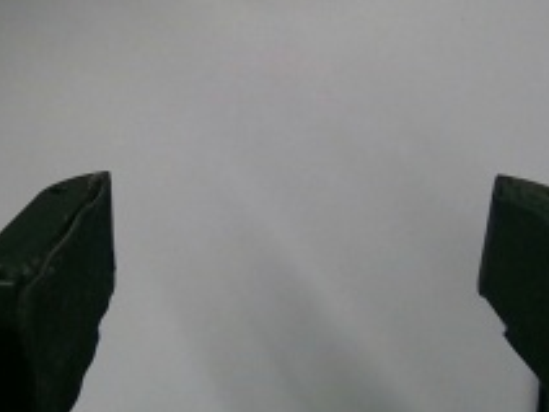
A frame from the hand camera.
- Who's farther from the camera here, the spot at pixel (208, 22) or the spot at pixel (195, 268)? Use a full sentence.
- Comparing the spot at pixel (195, 268) and the spot at pixel (208, 22), the more distant object is the spot at pixel (208, 22).
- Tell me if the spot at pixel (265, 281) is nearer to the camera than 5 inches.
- No.
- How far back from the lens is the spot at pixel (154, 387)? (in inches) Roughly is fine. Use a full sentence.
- The z-distance from the camera to the spot at pixel (154, 387) is 7 inches.
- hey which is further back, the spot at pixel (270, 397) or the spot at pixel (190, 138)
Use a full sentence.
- Comparing the spot at pixel (190, 138) and the spot at pixel (270, 397), the more distant object is the spot at pixel (190, 138).
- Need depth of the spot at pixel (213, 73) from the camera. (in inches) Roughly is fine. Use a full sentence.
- Relative to the camera, the spot at pixel (213, 73) sits at a depth of 10 inches.
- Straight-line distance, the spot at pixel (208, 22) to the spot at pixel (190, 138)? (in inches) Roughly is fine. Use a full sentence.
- Going straight from the spot at pixel (208, 22) to the spot at pixel (190, 138) covers 3 inches.
